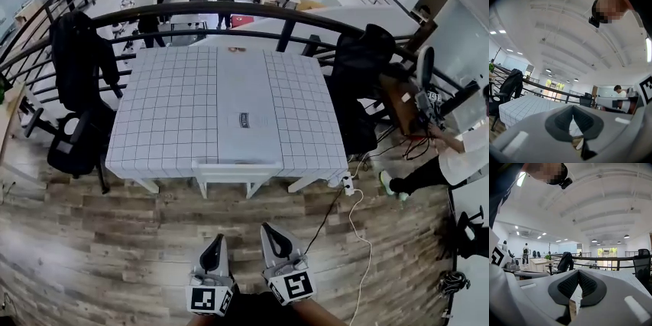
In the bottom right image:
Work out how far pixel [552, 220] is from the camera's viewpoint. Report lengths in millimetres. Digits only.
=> 2715
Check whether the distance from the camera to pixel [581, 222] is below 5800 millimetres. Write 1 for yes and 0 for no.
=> 1
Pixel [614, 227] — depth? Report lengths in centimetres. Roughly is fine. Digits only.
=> 306
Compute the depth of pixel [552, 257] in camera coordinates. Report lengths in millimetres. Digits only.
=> 2545
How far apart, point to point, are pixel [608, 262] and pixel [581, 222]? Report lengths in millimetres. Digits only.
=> 6065
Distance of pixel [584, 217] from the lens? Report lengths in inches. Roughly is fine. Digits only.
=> 121
